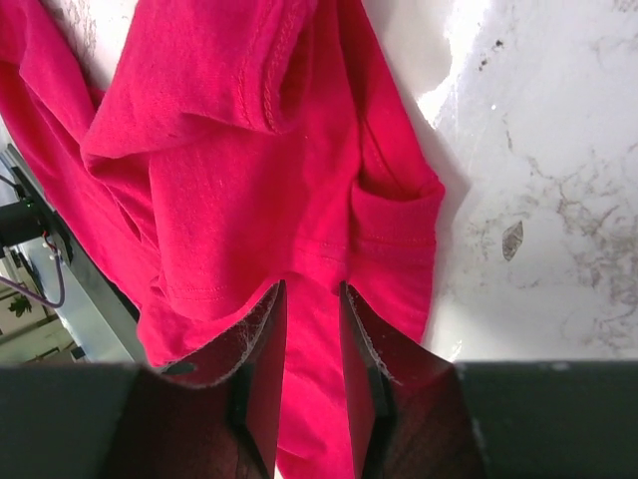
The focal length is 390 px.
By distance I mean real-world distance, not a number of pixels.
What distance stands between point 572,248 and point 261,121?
95 mm

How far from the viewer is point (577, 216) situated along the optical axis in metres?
0.107

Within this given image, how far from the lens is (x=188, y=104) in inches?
4.35

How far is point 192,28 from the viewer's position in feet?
0.354

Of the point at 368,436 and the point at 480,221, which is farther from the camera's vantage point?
the point at 480,221

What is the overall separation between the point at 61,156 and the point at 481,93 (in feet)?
1.497

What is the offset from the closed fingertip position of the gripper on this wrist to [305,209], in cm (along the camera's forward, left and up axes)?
(1.6, 0.3, 3.4)

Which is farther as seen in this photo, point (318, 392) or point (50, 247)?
point (50, 247)

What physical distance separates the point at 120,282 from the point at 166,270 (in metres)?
0.311

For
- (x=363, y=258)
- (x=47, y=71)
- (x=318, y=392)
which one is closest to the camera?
(x=363, y=258)

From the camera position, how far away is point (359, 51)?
0.419ft

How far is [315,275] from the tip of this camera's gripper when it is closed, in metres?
0.031

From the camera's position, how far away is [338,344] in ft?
0.662

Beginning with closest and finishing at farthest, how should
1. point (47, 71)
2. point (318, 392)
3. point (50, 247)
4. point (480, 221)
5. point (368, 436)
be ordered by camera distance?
1. point (368, 436)
2. point (480, 221)
3. point (318, 392)
4. point (47, 71)
5. point (50, 247)

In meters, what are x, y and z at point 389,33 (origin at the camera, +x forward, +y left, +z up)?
(0.123, -0.023, 0.066)

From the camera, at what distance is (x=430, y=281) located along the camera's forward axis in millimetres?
147

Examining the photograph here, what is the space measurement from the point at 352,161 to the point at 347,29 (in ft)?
0.143

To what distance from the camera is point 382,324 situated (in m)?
0.104

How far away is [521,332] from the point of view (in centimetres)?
13.2

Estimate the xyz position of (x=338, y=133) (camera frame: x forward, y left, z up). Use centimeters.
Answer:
(13.9, -0.8, 3.8)

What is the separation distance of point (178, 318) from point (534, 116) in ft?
0.904

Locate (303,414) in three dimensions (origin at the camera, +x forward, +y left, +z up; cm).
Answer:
(25.3, 0.9, -11.3)

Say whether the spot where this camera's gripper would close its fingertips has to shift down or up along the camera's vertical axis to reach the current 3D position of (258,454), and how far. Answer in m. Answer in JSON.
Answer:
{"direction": "down", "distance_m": 0.023}

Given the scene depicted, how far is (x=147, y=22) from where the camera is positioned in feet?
0.404

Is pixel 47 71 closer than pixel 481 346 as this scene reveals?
No

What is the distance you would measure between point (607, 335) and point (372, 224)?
0.079 m

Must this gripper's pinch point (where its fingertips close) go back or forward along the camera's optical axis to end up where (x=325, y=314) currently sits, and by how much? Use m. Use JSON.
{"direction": "forward", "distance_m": 0.049}
